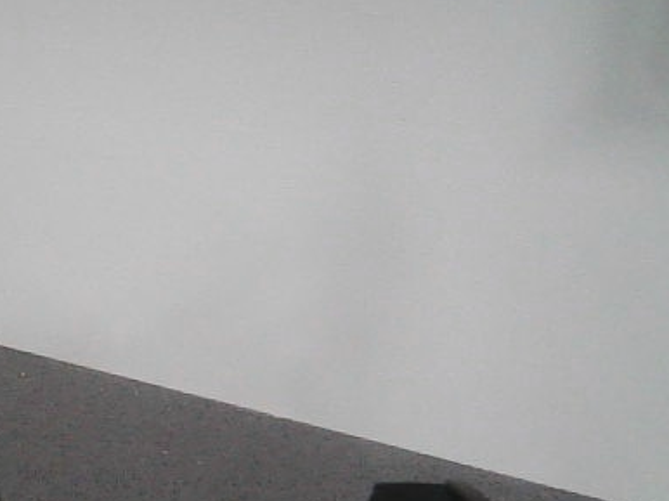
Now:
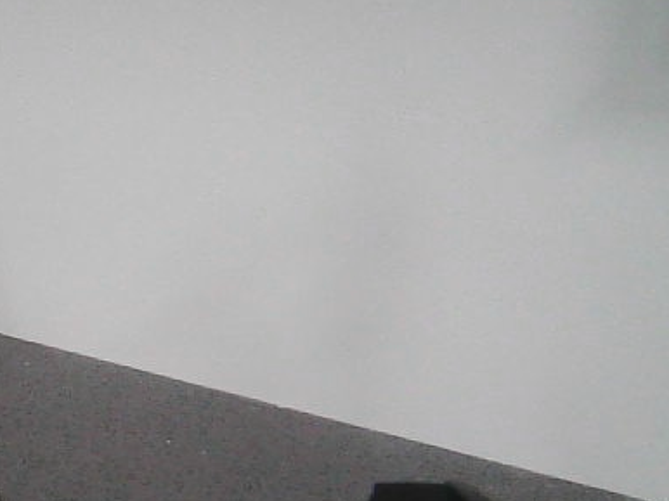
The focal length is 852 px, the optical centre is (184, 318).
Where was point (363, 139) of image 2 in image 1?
[357, 149]
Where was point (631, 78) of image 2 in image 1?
[623, 89]
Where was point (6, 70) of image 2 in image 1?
[1, 81]
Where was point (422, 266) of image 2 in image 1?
[416, 275]
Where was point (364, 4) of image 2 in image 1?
[358, 15]
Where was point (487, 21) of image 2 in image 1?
[480, 32]
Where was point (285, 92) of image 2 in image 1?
[279, 103]
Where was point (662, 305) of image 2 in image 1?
[656, 314]
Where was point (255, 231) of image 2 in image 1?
[250, 241]
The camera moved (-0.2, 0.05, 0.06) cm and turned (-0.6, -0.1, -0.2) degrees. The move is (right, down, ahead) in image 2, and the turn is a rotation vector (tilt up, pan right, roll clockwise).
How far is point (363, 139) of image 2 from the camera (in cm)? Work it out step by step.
In image 1: (357, 149)
Lens distortion: small
Without the rotation = (357, 149) rotated by (0.6, 0.1, 0.2) degrees = (360, 140)
Shift in x = 360 - 363 = -3 px, too small to triangulate
Depth by eye ≈ 58.3 cm
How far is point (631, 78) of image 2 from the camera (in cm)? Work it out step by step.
In image 1: (623, 89)
Lens distortion: small
Without the rotation = (623, 89) rotated by (0.6, 0.1, 0.2) degrees = (627, 81)
Shift in x = 627 - 631 = -4 px, too small to triangulate
Depth by eye ≈ 49.5 cm
